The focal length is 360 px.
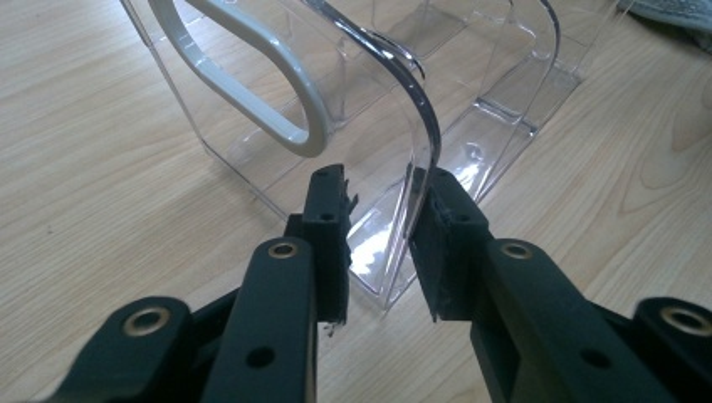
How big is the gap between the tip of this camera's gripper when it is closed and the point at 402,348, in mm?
90

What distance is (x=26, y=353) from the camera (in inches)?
6.71

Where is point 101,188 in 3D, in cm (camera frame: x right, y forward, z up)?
(-15.2, 21.7, 0.7)

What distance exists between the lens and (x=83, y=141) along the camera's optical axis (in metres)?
0.23

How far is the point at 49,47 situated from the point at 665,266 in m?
0.45

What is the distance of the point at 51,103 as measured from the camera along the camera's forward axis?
0.25m

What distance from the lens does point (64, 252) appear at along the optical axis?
0.20 meters

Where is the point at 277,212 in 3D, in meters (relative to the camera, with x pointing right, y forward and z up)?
(-0.044, 0.210, -0.007)

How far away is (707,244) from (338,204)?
23.5cm

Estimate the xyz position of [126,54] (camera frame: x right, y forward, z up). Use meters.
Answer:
(-0.177, 0.280, 0.114)

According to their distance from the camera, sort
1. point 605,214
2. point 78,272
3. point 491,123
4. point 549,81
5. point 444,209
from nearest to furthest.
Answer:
1. point 444,209
2. point 78,272
3. point 605,214
4. point 491,123
5. point 549,81

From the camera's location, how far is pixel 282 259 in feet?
0.24

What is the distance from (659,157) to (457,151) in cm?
13.2

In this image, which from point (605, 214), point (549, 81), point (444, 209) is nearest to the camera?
point (444, 209)

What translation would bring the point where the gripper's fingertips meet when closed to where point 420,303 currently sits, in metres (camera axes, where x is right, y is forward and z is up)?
(0.023, 0.073, -0.046)

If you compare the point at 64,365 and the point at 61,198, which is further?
the point at 61,198

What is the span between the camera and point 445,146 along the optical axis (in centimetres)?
23.7

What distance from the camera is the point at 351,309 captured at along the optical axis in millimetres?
183

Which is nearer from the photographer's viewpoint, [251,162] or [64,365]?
[64,365]

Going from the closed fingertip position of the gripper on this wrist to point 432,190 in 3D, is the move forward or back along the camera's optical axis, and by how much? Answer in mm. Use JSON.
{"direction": "back", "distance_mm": 18}

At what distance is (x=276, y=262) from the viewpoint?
7.2cm

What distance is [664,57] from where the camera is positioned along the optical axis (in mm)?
286

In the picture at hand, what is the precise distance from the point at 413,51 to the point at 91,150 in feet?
0.77

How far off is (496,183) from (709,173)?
13.8cm

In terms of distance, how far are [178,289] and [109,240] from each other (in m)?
0.05

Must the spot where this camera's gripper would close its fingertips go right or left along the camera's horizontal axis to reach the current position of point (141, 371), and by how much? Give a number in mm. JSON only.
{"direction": "left", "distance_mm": 40}
